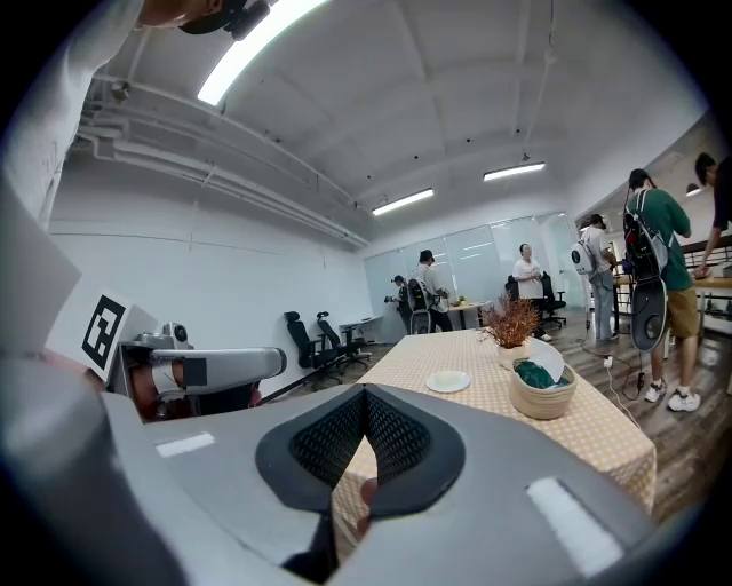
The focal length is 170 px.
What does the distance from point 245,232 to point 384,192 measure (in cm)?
299.5

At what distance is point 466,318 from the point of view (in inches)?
135.50

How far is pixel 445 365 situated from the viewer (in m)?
0.690

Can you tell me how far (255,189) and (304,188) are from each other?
167.3 cm

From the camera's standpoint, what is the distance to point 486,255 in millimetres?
3265

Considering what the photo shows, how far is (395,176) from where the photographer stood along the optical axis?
121.68 inches

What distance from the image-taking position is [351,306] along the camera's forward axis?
4.024 m

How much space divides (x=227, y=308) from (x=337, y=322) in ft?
6.887

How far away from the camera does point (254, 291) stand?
222.7 cm

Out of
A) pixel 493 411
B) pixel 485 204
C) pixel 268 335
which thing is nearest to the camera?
pixel 493 411

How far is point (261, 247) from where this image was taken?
243.2 centimetres

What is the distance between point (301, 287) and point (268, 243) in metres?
0.950

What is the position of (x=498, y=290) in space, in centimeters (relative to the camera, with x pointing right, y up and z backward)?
(281.1, 13.9, -317.8)

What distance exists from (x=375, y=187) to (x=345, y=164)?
80.7 cm

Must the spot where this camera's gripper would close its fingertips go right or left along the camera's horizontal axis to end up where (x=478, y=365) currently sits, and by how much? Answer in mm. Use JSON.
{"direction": "right", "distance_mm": 461}

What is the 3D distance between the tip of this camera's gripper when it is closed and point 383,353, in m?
3.637

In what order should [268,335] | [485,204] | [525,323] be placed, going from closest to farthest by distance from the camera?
[525,323]
[268,335]
[485,204]

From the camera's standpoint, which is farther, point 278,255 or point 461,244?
point 461,244

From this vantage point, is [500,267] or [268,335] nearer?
[268,335]

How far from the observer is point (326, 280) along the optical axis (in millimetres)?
3523

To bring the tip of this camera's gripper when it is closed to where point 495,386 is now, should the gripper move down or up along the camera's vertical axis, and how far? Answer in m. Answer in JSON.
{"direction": "down", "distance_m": 0.228}

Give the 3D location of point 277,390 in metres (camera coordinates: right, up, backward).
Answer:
(-1.280, -1.350, -2.132)

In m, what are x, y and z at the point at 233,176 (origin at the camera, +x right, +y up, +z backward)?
(-1.547, 1.396, -1.471)

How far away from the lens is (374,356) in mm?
3414

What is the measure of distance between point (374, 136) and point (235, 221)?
2.581 m

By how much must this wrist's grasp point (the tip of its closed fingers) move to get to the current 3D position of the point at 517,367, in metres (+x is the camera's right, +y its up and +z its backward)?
(0.432, -0.148, -0.267)
